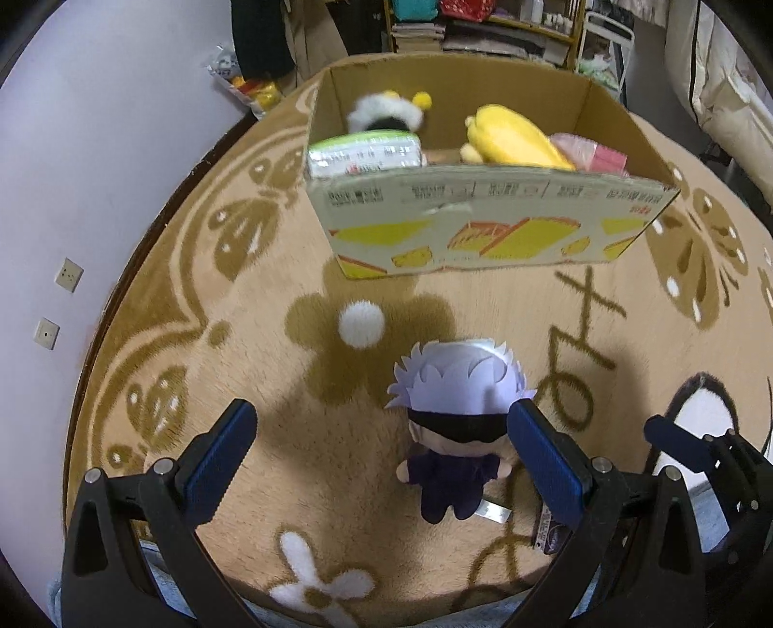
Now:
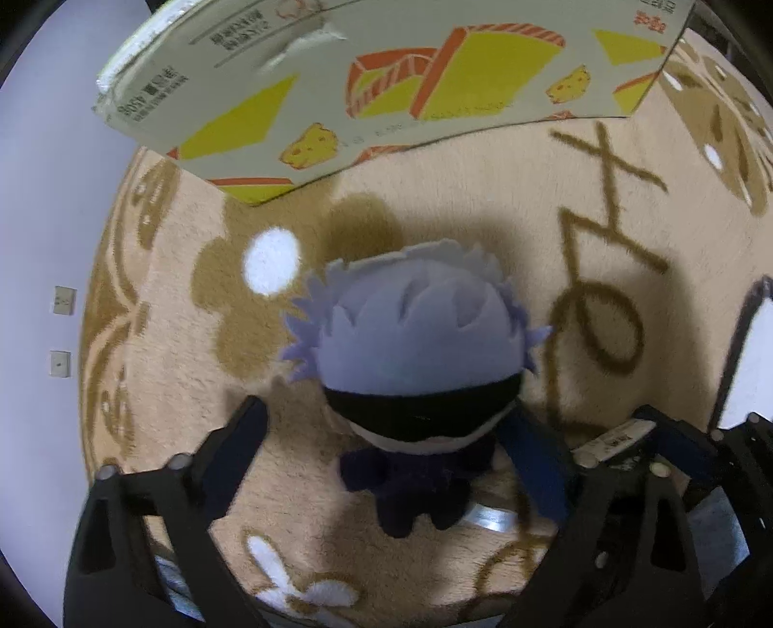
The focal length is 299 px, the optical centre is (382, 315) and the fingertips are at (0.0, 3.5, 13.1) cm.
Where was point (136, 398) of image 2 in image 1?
[196, 399]
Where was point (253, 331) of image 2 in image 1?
[342, 370]
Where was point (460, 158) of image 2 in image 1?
[495, 283]
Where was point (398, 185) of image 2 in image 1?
[456, 294]
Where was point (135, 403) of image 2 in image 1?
[193, 403]
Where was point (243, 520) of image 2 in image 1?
[284, 517]
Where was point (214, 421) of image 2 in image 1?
[290, 431]
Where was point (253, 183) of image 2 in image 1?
[364, 266]
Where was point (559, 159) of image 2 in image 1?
[556, 292]
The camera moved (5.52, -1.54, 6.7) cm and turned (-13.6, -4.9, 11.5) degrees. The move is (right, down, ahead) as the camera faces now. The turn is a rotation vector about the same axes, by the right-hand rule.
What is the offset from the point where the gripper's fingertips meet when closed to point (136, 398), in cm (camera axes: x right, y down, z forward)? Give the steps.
Match in image 1: (196, 399)
Lens distortion: too large to triangulate
Estimated depth ≈ 14.8 cm
Right of the camera ≈ -17.0 cm
Down from the camera ≈ 5.7 cm
Offset = (right, down, depth) − fingertips = (-17.0, 5.7, 14.8) − (0.0, 3.5, 13.1) = (-17.0, 2.2, 1.7) cm
Is that point where the fingertips would close? no
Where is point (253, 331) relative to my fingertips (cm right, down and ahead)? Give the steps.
Match in image 1: (342, 370)
Lens distortion: small
Without the rotation = (342, 370) rotated by (13.6, 4.9, -11.5) degrees = (373, 303)
Shift in x = 373 − 253 = 120 px
Pixels from centre = 373 − 382 = -9 px
Depth = (focal length × move right − pixels from centre × move ahead) ÷ shift = (299 × 5.52 − (-9) × 6.7) ÷ 120 = (1650.48 − (-60.3)) ÷ 120 = 1710.78 ÷ 120 = 14.3 cm
Right of the camera ≈ -6.6 cm
Down from the camera ≈ 0.8 cm
Offset = (right, down, depth) − fingertips = (-6.6, 0.8, 14.3) − (0.0, 3.5, 13.1) = (-6.6, -2.7, 1.2) cm
Is that point where the fingertips would close? no
